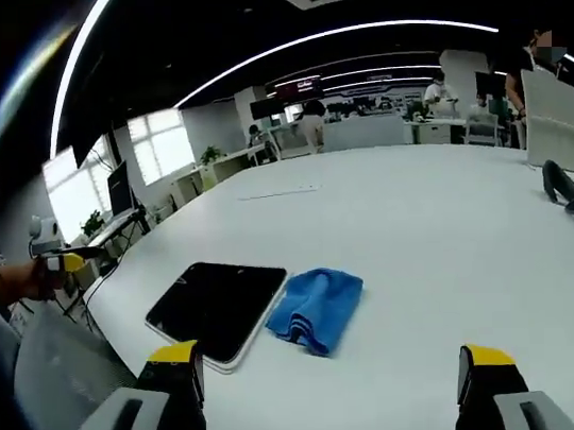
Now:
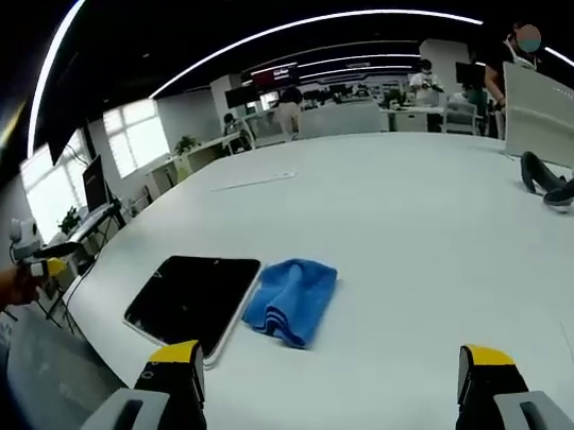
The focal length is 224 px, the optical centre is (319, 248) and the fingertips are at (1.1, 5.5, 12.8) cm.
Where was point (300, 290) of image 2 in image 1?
[326, 299]
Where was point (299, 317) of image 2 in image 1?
[324, 325]
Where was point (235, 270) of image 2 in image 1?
[260, 278]
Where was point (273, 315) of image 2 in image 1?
[298, 323]
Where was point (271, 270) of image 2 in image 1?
[297, 279]
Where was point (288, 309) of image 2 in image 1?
[313, 317]
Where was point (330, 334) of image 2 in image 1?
[354, 343]
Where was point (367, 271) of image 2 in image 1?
[392, 280]
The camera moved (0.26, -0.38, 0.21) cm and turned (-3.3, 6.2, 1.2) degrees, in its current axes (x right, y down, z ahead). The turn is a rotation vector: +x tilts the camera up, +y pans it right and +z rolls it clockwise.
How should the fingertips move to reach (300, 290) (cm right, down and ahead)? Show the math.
Same point in image 1: (326, 299)
Lens distortion: small
Without the rotation = (326, 299) rotated by (3.3, -6.2, -1.2) degrees = (303, 286)
Shift in y = 286 − 290 = -4 px, too small to triangulate
Estimated depth ≈ 22.2 cm
Right of the camera = (x − centre x) × depth / focal length = (300 − 319) × 22.2 / 224 = -1.9 cm
Down from the camera = (y − centre y) × depth / focal length = (290 − 248) × 22.2 / 224 = 4.2 cm
Offset = (right, down, depth) − fingertips = (-1.9, 4.2, 22.2) − (1.1, 5.5, 12.8) = (-3.0, -1.3, 9.4) cm
Between the fingers? no
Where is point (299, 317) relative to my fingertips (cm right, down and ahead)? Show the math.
Same point in image 1: (324, 325)
Lens distortion: small
Without the rotation = (324, 325) rotated by (3.3, -6.2, -1.2) degrees = (301, 311)
Shift in y = 311 − 317 = -6 px, too small to triangulate
Estimated depth ≈ 19.9 cm
Right of the camera ≈ -1.9 cm
Down from the camera ≈ 6.5 cm
Offset = (right, down, depth) − fingertips = (-1.9, 6.5, 19.9) − (1.1, 5.5, 12.8) = (-3.0, 1.0, 7.1) cm
Between the fingers? no
